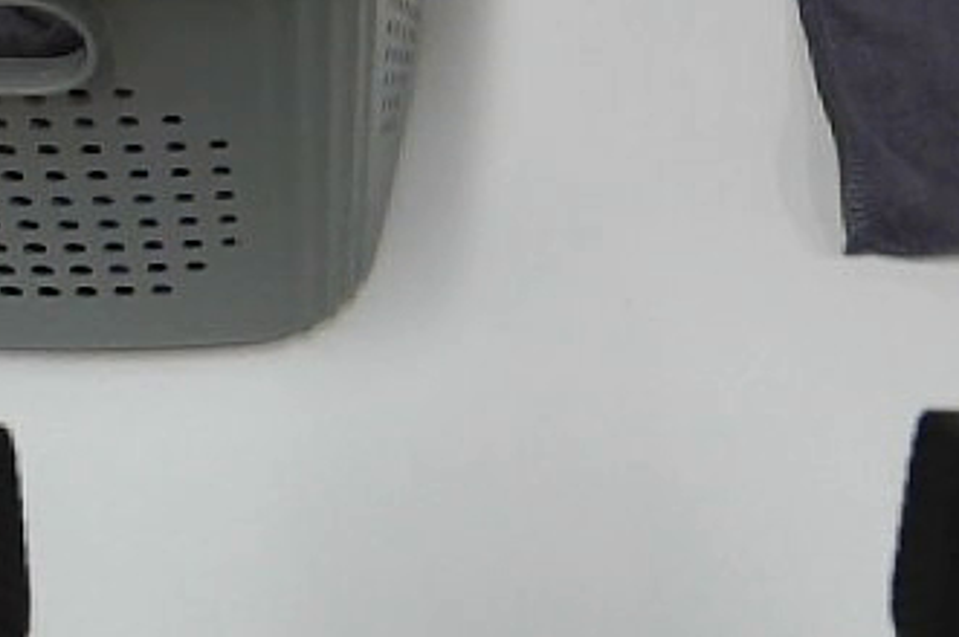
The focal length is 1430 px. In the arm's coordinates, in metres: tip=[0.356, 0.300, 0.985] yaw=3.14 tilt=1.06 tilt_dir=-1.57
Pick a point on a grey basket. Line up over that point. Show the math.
Grey basket: pixel (33, 152)
Spot straight below the gripper: below the picture
Gap right in the picture ≈ -0.100 m
Gap up in the picture ≈ 0.171 m
Picture right, in the arm's axes = (cos(yaw), sin(yaw)) = (cos(3.14), sin(3.14)) = (-1.000, 0.002)
Picture up, in the arm's axes = (-sin(yaw), cos(yaw)) = (-0.002, -1.000)
Move = gap right × picture right + gap up × picture up = -0.100 × (-1.000, 0.002) + 0.171 × (-0.002, -1.000) = (0.100, -0.171) m
New position = tip + move = (0.356, 0.300) + (0.100, -0.171) = (0.456, 0.129) m
Distance to move = √(0.100² + (-0.171)²) = 0.198 m
Lined up before the move (within 0.02 m)? 0.198 ≥ 0.02, so no
